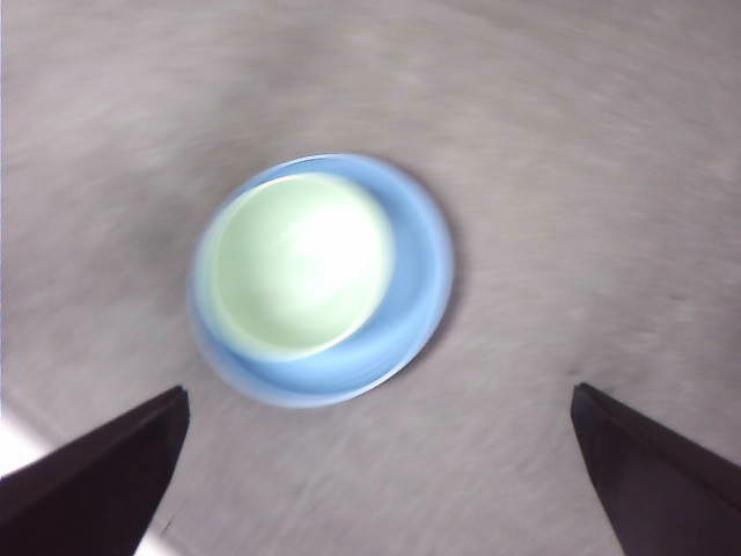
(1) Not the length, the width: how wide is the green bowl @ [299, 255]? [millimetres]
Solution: About 140 millimetres
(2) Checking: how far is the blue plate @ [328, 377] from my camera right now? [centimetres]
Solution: About 38.2 centimetres
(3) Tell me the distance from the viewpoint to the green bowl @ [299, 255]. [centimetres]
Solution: About 41.7 centimetres
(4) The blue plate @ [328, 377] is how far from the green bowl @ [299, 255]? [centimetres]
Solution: About 10.1 centimetres
